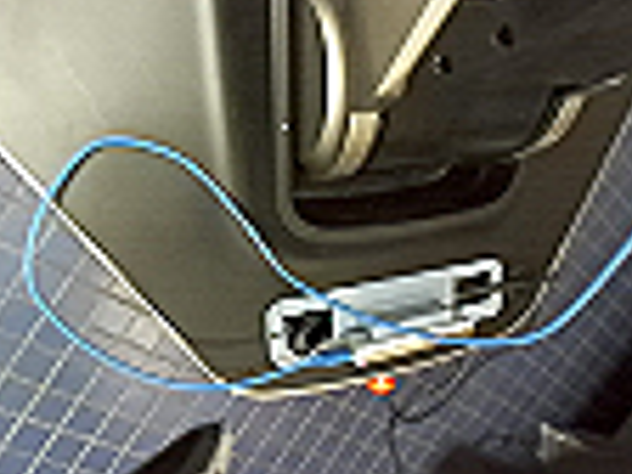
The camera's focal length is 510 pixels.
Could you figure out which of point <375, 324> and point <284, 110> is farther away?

point <375, 324>

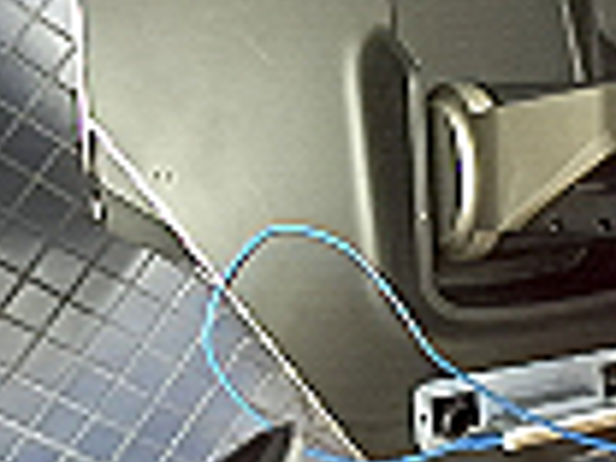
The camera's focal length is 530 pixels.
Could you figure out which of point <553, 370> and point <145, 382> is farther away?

point <145, 382>

